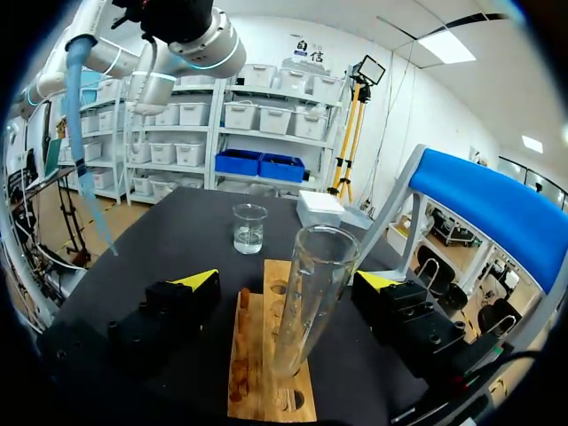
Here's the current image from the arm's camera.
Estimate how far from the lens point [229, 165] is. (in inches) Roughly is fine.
65 inches.
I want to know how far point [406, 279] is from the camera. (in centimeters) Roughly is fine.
34 centimeters.
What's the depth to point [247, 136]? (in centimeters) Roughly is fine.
208 centimeters.
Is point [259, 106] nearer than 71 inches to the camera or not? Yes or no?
Yes.
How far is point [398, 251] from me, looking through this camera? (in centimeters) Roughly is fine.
185 centimeters.
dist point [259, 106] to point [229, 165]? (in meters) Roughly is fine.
0.60 meters.
